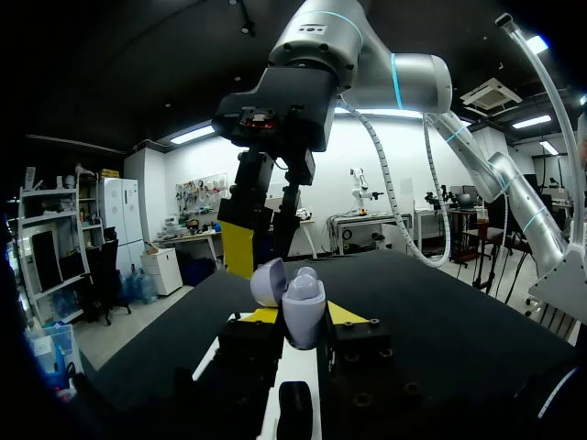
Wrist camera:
Relative to the camera, the spot at pixel 187,128 sits at a depth of 2.6 meters.
As for the case at 303,306 and the spot at pixel 435,242, the farther away is the spot at pixel 435,242.
Measured point to point, the spot at pixel 210,312 and the case at 303,306 are 0.4 meters apart.
The direct distance between the spot at pixel 406,134 and the spot at pixel 410,209 works out to 1.6 meters.
Comparing how far the spot at pixel 406,134 and the spot at pixel 210,312 are from the camera, the nearer is the spot at pixel 210,312.
The spot at pixel 410,209 has a depth from the camera of 2.5 meters.
